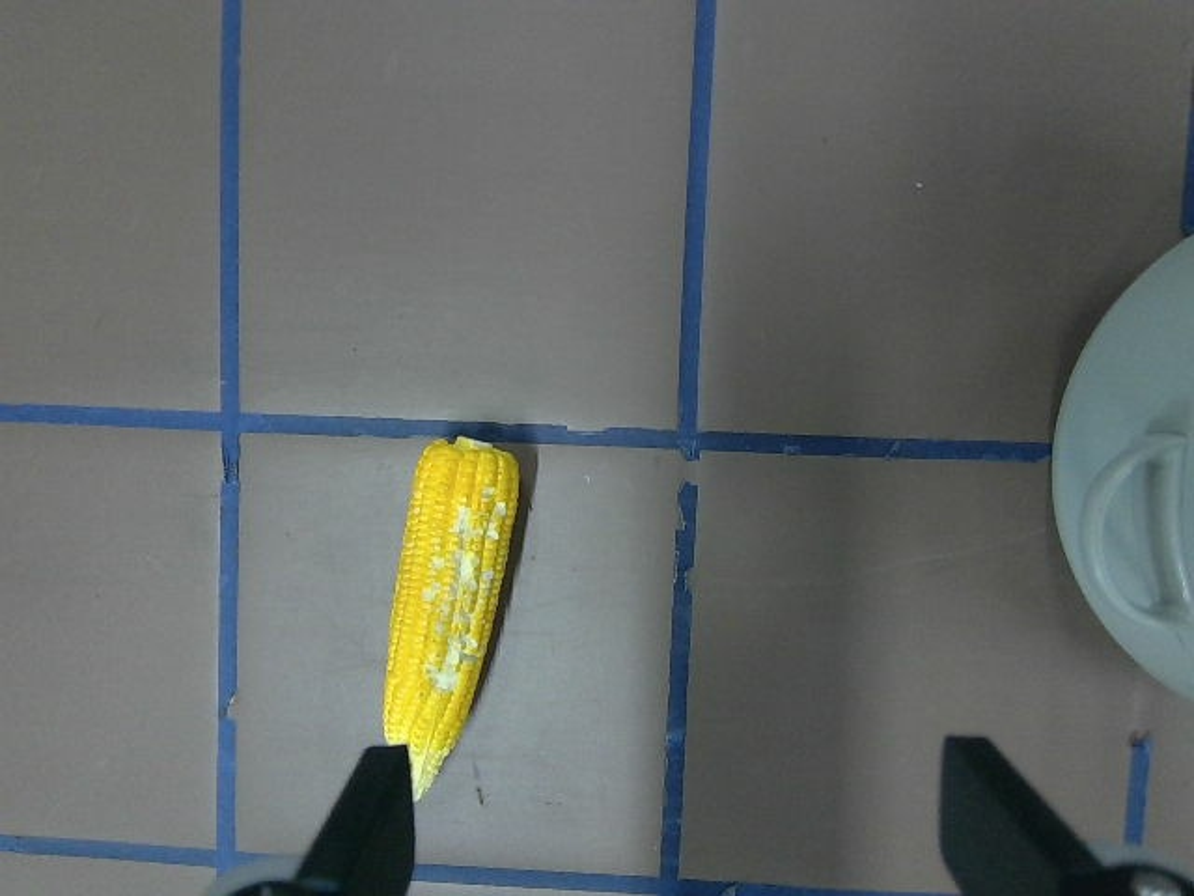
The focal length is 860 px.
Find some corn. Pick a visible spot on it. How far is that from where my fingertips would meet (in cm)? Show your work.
Where the fingertips would meet: at (668, 761), depth ≈ 16.0 cm
Corn: at (467, 480), depth ≈ 40.3 cm
Ahead = object depth - fingertip depth = 40.3 - 16.0 = 24.3 cm
Right of the fingertips ≈ -7.6 cm
Down from the fingertips ≈ -4.3 cm
Total distance = √(ahead² + right² + down²) = √(24.3² + (-7.6)² + (-4.3)²) = 25.8 cm
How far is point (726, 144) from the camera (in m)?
0.429
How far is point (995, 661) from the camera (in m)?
0.442
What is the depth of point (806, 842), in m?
0.453
